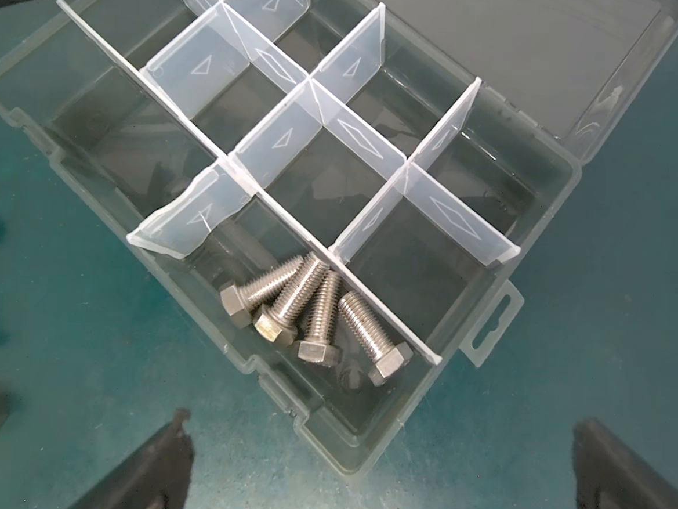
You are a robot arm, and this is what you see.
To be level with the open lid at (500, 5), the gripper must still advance 28.5 centimeters.
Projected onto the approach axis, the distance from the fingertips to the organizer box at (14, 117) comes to 16.4 centimeters.
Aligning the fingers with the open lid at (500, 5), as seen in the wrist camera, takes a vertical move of 9.2 centimeters up.
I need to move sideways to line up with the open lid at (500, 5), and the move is 10.0 centimeters right.
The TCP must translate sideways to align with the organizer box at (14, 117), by 20.6 centimeters left.
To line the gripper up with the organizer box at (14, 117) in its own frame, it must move 3.7 centimeters up.
